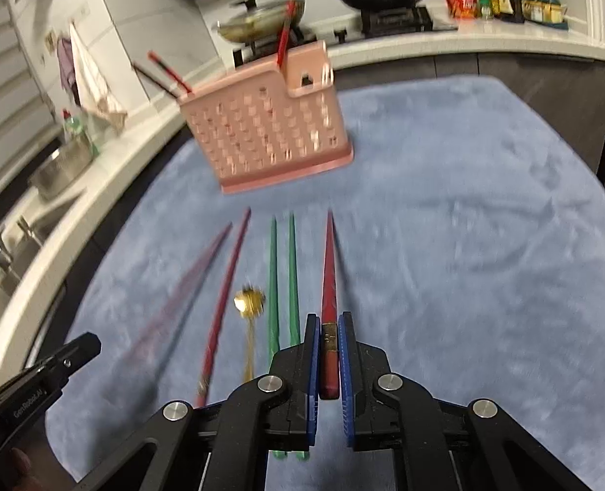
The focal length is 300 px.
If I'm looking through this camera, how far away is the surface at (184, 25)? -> 36 inches
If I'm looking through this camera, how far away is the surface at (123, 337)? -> 12 inches
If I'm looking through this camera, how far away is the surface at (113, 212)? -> 21 inches
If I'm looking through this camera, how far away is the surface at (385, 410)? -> 3 inches
